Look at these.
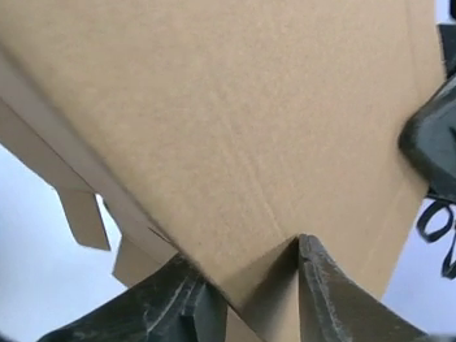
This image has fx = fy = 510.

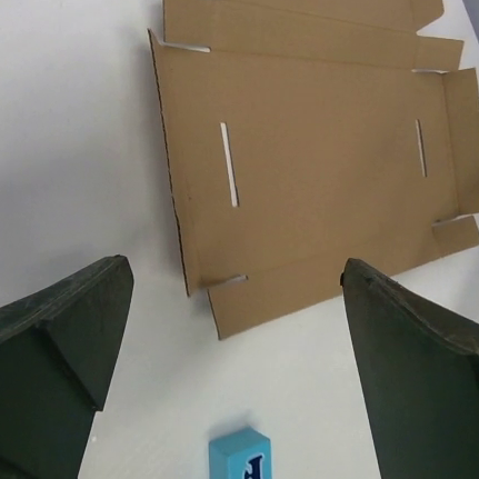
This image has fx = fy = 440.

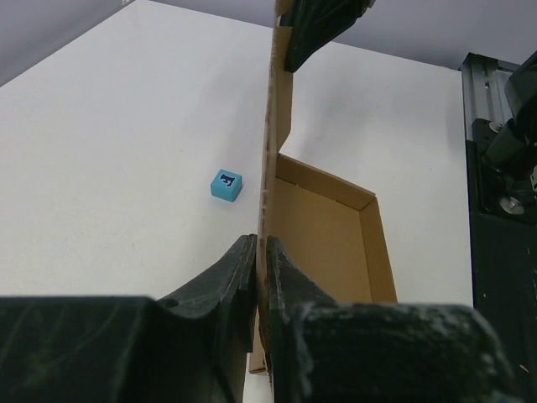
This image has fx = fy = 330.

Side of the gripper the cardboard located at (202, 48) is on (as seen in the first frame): left
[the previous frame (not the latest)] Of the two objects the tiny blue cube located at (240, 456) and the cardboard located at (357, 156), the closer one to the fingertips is the tiny blue cube.
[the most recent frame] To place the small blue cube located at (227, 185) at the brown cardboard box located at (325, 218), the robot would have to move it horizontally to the right in the image.
